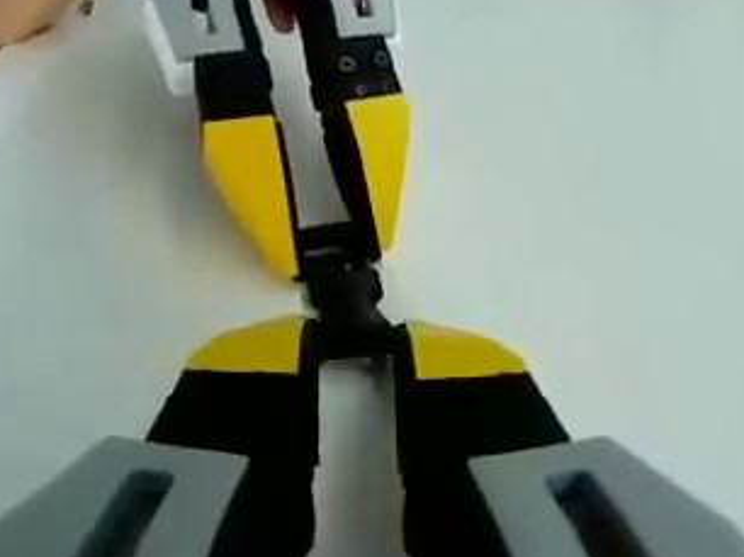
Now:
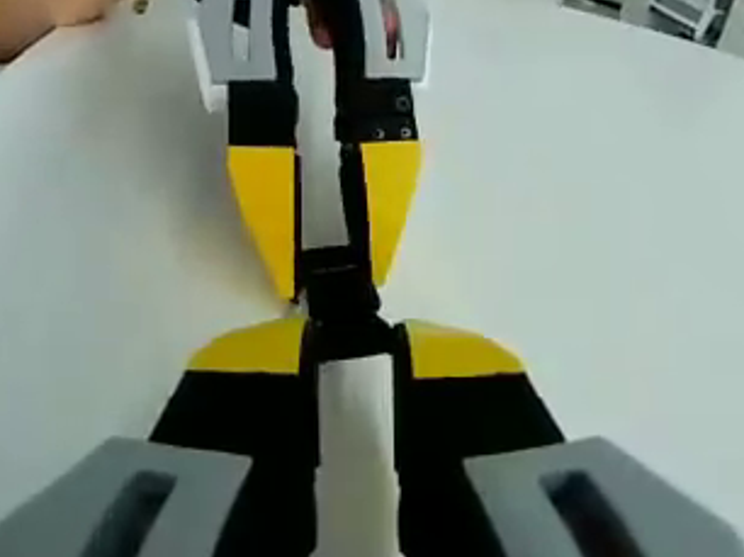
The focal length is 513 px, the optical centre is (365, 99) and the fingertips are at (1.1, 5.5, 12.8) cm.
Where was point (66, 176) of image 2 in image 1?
[38, 185]
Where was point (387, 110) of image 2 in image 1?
[366, 67]
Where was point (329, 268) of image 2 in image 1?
[323, 249]
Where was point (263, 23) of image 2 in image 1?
out of view
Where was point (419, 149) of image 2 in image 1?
[405, 102]
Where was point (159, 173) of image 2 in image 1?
[127, 170]
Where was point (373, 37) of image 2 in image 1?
out of view
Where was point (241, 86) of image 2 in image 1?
[209, 60]
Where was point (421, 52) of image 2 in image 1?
[390, 9]
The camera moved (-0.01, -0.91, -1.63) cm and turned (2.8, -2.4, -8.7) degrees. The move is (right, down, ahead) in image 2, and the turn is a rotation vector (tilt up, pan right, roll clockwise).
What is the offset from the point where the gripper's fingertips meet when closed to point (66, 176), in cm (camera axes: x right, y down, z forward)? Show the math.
Same point in image 1: (38, 185)
Lens distortion: too large to triangulate
Estimated depth ≈ 18.2 cm
Right of the camera ≈ -12.2 cm
Down from the camera ≈ 3.1 cm
Offset = (right, down, depth) - fingertips = (-12.2, 3.1, 18.2) - (1.1, 5.5, 12.8) = (-13.3, -2.4, 5.4) cm
Is that point where the fingertips would close? no
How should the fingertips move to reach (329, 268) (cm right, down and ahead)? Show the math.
Same point in image 1: (323, 249)
Lens distortion: small
With the camera's turn undone = (323, 249) rotated by (-2.8, 2.4, 8.7) degrees = (320, 269)
Disparity in x = 320 - 329 = -9 px, too small to triangulate
Estimated depth ≈ 14.7 cm
Right of the camera ≈ -1.1 cm
Down from the camera ≈ 5.1 cm
Offset = (right, down, depth) - fingertips = (-1.1, 5.1, 14.7) - (1.1, 5.5, 12.8) = (-2.2, -0.4, 1.9) cm
Is that point where the fingertips would close? no
